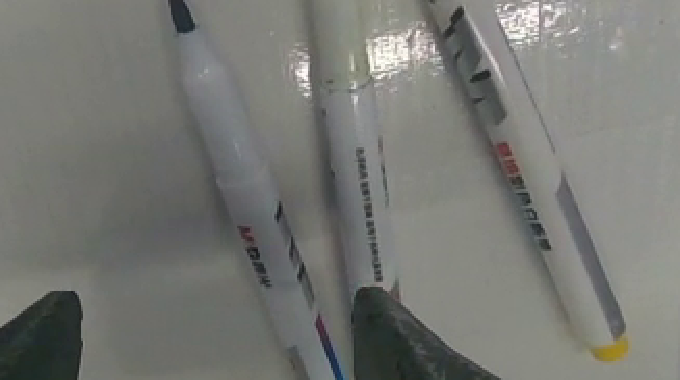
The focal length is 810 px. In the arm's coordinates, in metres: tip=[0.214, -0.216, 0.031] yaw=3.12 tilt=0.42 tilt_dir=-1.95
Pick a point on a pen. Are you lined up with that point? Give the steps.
Pen: at (479, 46)
Spot straight below the gripper: (205, 257)
Error right in the picture ≈ 0.049 m
Error up in the picture ≈ 0.045 m
Picture right, in the arm's axes = (cos(yaw), sin(yaw)) = (cos(3.12), sin(3.12)) = (-1.000, 0.022)
Picture up, in the arm's axes = (-sin(yaw), cos(yaw)) = (-0.022, -1.000)
Move = error right × picture right + error up × picture up = 0.049 × (-1.000, 0.022) + 0.045 × (-0.022, -1.000) = (-0.050, -0.044) m
New position = tip + move = (0.214, -0.216) + (-0.050, -0.044) = (0.164, -0.260) m
Length of the move = √((-0.050)² + (-0.044)²) = 0.067 m
Lined up (within 0.02 m)? 0.067 ≥ 0.02, so no
